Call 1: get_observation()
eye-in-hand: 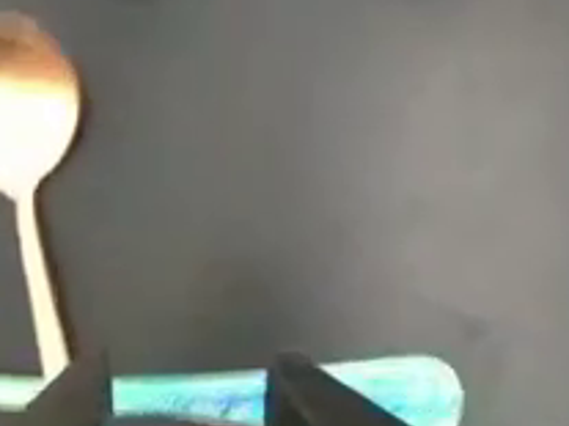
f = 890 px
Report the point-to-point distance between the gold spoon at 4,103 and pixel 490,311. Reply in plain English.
That's roughly 128 mm.

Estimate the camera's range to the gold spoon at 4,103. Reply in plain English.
The gold spoon at 4,103 sits about 217 mm away.

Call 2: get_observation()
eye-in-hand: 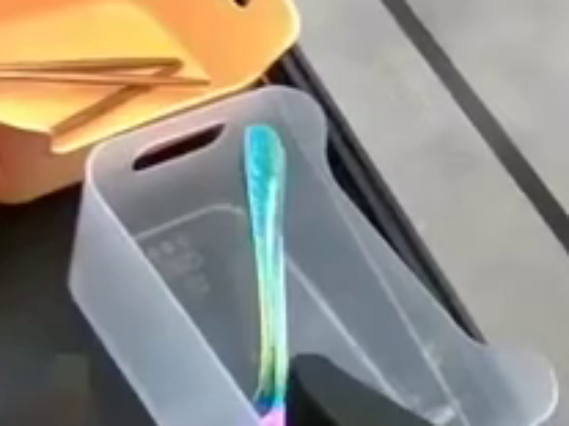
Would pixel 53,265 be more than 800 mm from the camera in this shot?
nope

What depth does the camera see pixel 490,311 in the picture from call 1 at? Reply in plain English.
The camera is 225 mm from pixel 490,311 in the picture from call 1.

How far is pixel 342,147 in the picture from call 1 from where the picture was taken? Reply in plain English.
Around 230 mm.

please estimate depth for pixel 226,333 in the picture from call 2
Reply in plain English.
It's roughly 450 mm from the lens.

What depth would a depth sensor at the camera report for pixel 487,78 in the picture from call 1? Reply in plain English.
I'd estimate 233 mm.

